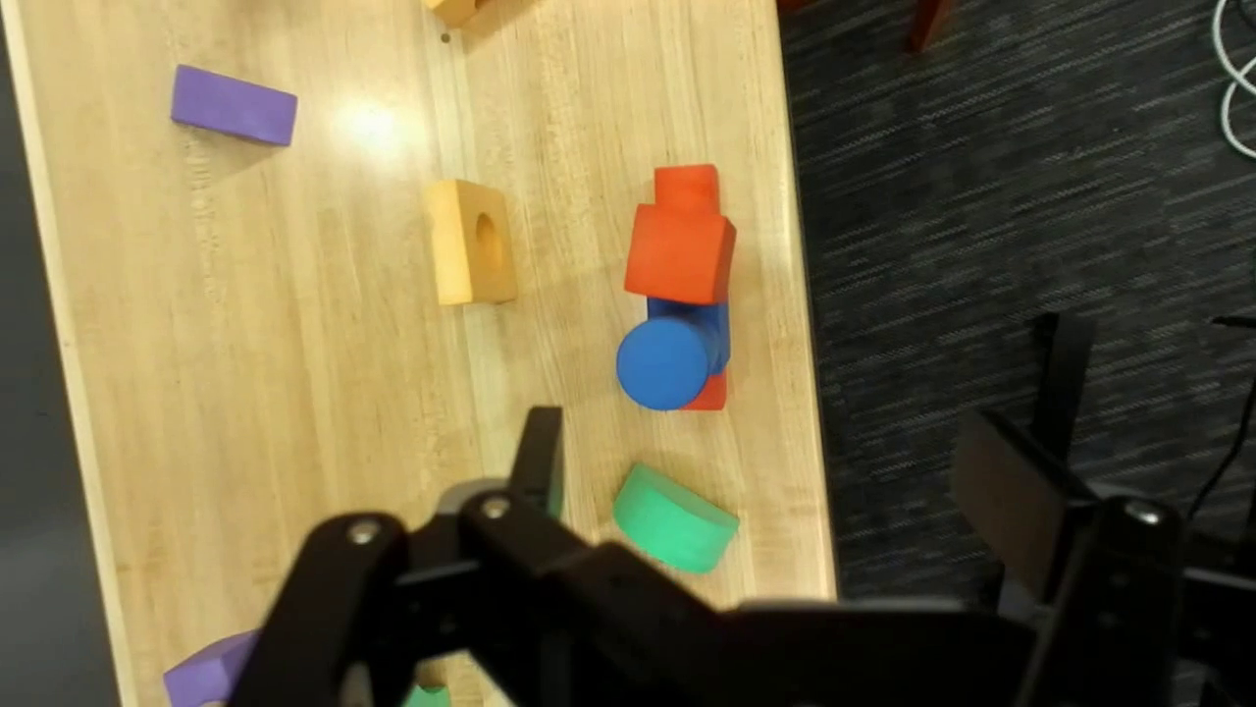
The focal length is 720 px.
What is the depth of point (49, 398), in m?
2.138
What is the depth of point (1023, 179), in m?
1.321
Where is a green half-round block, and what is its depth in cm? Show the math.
Pixel: (669, 518)
Edges: (619, 493), (722, 553)
Size in the image = √((722 - 619)² + (553 - 493)²) = 119 px
Real size ≈ 7.9 cm
Distance = focal length × real size / size in the image = 720 × 7.9 / 119 = 47.8 cm
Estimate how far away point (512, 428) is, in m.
0.517
